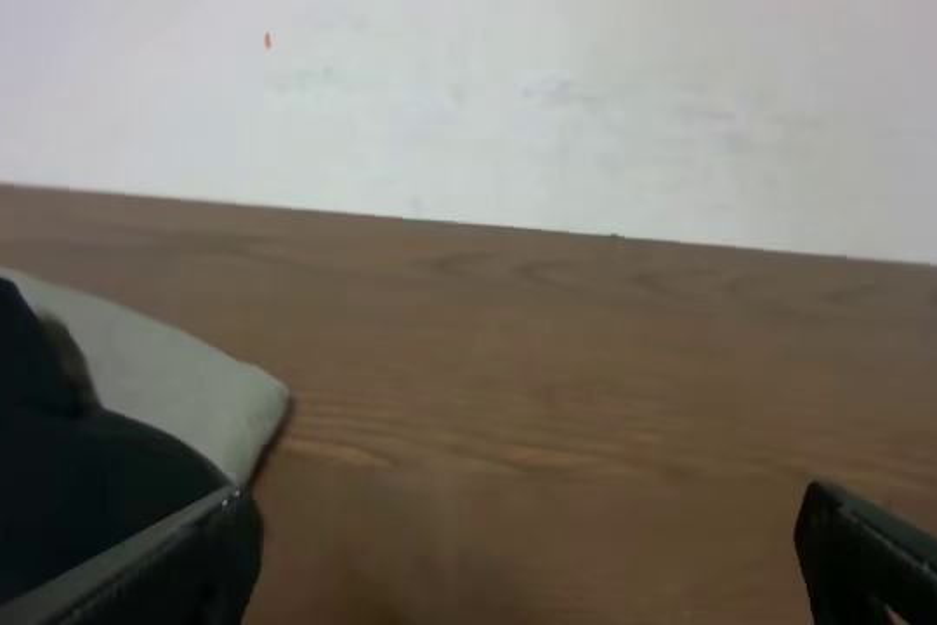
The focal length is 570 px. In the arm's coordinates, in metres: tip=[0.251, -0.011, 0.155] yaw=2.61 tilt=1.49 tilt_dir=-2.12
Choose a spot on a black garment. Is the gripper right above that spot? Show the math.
Black garment: at (37, 478)
Spot straight below the gripper: below the picture
Gap right in the picture ≈ -0.149 m
Gap up in the picture ≈ 0.066 m
Picture right, in the arm's axes = (cos(yaw), sin(yaw)) = (cos(2.61), sin(2.61)) = (-0.862, 0.507)
Picture up, in the arm's axes = (-sin(yaw), cos(yaw)) = (-0.507, -0.862)
Move = gap right × picture right + gap up × picture up = -0.149 × (-0.862, 0.507) + 0.066 × (-0.507, -0.862) = (0.095, -0.132) m
New position = tip + move = (0.251, -0.011) + (0.095, -0.132) = (0.346, -0.143) m
Length of the move = √(0.095² + (-0.132)²) = 0.163 m
Lined up (within 0.02 m)? 0.163 ≥ 0.02, so no
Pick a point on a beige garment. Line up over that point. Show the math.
Beige garment: at (176, 372)
Spot straight below the gripper: below the picture
Gap right in the picture ≈ -0.163 m
Gap up in the picture ≈ 0.169 m
Picture right, in the arm's axes = (cos(yaw), sin(yaw)) = (cos(2.61), sin(2.61)) = (-0.862, 0.507)
Picture up, in the arm's axes = (-sin(yaw), cos(yaw)) = (-0.507, -0.862)
Move = gap right × picture right + gap up × picture up = -0.163 × (-0.862, 0.507) + 0.169 × (-0.507, -0.862) = (0.055, -0.228) m
New position = tip + move = (0.251, -0.011) + (0.055, -0.228) = (0.306, -0.239) m
Length of the move = √(0.055² + (-0.228)²) = 0.235 m
Lined up to begin with (within 0.02 m)? 0.235 ≥ 0.02, so no
